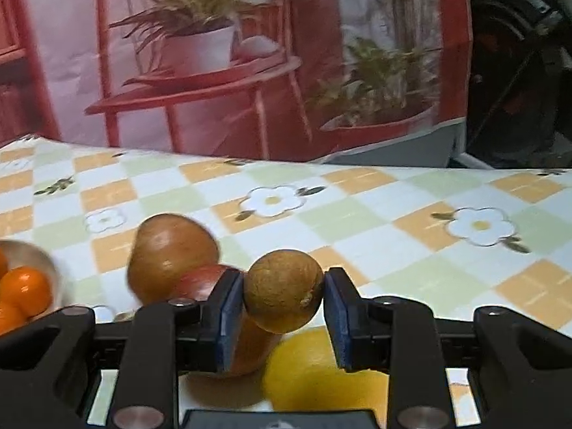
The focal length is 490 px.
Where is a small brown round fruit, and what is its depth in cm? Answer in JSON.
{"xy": [284, 281], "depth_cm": 13.4}
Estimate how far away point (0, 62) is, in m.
0.787
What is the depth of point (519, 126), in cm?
122.4
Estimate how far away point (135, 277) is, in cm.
28.5
